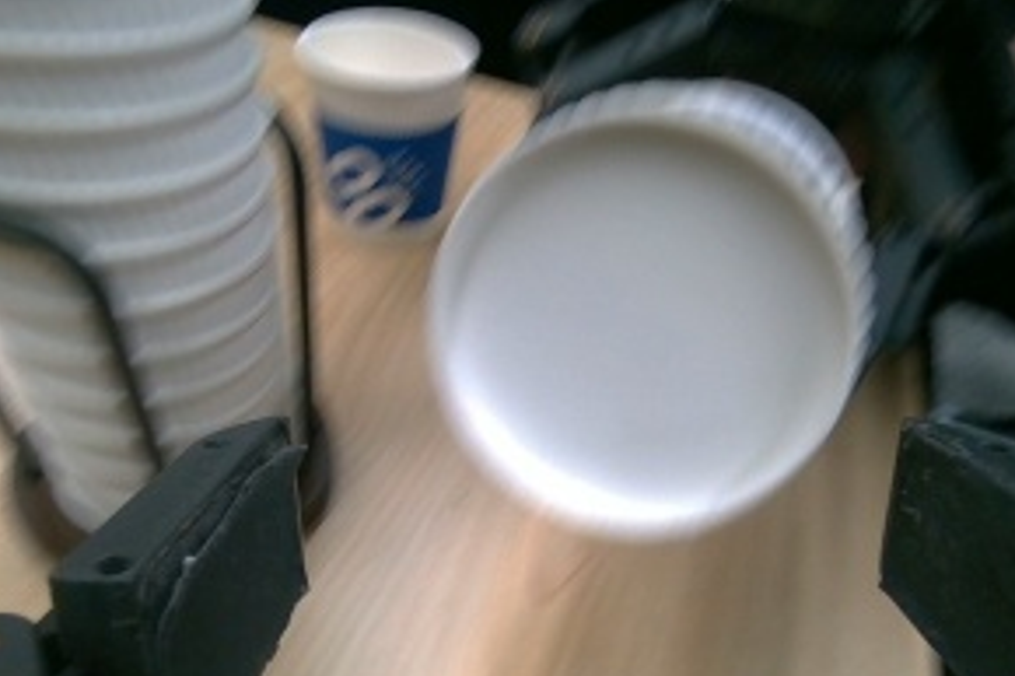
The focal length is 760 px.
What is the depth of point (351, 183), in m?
0.363
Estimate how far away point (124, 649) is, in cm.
6.4
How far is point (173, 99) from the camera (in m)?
0.155
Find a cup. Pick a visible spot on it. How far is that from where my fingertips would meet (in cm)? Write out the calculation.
Where the fingertips would meet: pixel (576, 467), depth ≈ 11.4 cm
Cup: pixel (383, 57), depth ≈ 37.6 cm
Forward = object depth - fingertip depth = 37.6 - 11.4 = 26.2 cm
Right of the fingertips ≈ -7.4 cm
Down from the fingertips ≈ -18.6 cm
Straight-line distance = sqrt(forward^2 + right^2 + down^2) = sqrt(26.2^2 + (-7.4)^2 + (-18.6)^2) = 33.0 cm
